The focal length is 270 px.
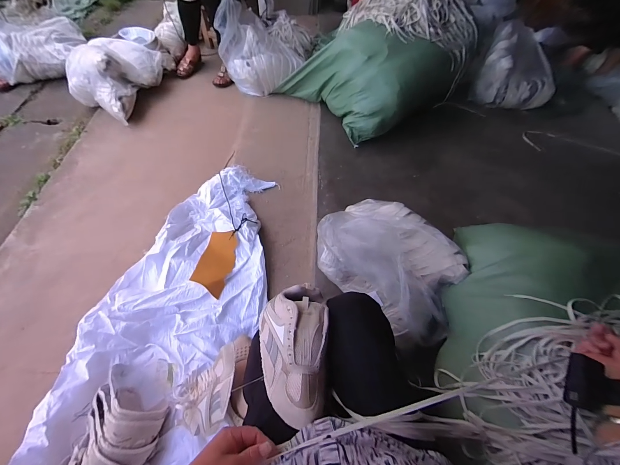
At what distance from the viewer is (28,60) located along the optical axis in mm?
1561

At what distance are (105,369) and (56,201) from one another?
2.712 ft

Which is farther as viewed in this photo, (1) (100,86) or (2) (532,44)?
(2) (532,44)

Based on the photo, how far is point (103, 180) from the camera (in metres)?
1.250

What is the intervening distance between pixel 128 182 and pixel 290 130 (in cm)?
83.0

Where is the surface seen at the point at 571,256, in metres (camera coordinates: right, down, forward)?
(0.736, 0.069, 0.762)

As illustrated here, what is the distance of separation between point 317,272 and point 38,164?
1430 mm

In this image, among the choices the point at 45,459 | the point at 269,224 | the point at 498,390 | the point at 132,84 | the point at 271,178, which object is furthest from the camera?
the point at 132,84

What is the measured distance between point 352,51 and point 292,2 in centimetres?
143.6

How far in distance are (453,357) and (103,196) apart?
148.8 cm

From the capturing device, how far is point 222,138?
1419 millimetres

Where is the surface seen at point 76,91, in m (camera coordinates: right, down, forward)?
(-1.202, -0.726, 1.393)

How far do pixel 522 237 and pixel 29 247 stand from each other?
5.738 feet

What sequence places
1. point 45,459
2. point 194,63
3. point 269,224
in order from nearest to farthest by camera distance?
1. point 45,459
2. point 269,224
3. point 194,63

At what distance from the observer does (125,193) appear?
1227 mm

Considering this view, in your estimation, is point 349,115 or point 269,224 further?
point 349,115

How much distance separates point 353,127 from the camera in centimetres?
131.6

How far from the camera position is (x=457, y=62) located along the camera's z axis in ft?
4.537

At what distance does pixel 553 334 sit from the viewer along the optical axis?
1.911 feet

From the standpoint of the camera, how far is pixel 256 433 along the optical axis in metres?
0.400

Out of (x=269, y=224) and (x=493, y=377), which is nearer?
(x=493, y=377)

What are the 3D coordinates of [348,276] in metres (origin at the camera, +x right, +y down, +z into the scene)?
(0.120, 0.138, 0.847)

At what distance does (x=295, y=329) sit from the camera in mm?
468
